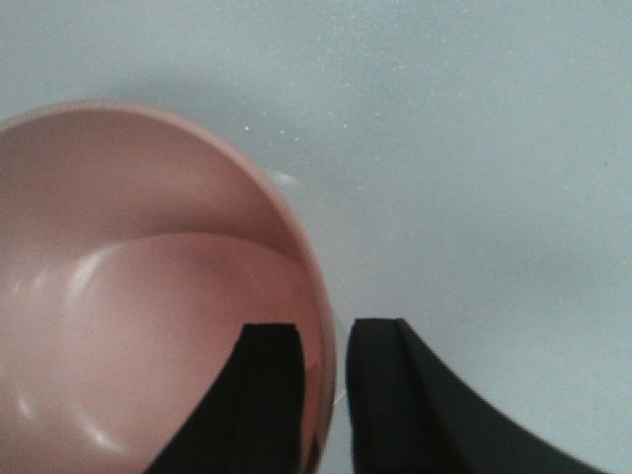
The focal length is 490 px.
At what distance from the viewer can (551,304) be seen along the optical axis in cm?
16.5

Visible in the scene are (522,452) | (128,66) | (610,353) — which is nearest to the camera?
(522,452)

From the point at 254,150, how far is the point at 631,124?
13.1 cm

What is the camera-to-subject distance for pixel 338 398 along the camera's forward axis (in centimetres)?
16.8

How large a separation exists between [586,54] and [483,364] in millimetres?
111

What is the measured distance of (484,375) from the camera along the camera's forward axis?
16.7cm

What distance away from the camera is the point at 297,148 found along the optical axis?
0.601 feet

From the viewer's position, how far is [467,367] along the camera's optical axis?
0.551 ft

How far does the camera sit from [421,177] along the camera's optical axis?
0.173 metres

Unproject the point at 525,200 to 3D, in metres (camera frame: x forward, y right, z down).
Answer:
(0.168, 0.073, -0.008)

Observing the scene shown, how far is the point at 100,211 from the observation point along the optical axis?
0.512 feet

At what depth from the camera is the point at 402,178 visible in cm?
17.4

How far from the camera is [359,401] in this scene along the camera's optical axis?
9.0cm

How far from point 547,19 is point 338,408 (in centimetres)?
15.4

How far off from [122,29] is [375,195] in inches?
4.87

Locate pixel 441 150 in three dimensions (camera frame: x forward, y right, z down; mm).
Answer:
(173, 46, -27)

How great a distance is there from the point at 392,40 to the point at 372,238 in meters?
0.073

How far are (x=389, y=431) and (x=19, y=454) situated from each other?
13.1 cm

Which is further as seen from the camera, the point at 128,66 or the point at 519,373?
the point at 128,66

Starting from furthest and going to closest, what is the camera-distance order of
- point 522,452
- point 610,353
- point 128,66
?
point 128,66 → point 610,353 → point 522,452

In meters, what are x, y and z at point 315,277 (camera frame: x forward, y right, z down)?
(0.168, 0.001, 0.018)

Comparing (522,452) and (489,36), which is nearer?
(522,452)

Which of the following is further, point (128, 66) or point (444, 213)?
point (128, 66)
